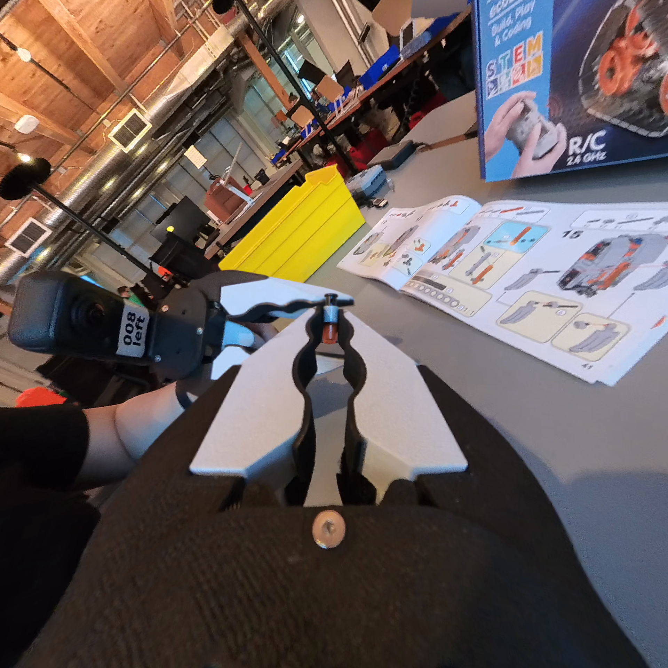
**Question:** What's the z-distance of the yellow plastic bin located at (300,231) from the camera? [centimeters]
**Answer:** 45.5

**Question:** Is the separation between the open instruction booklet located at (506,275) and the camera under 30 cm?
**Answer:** yep

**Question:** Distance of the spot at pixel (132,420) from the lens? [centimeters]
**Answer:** 34.6

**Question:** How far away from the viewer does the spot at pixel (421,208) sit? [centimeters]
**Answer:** 37.4

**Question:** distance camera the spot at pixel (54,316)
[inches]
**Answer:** 5.6

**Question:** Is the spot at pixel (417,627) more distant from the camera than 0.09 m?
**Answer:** nope

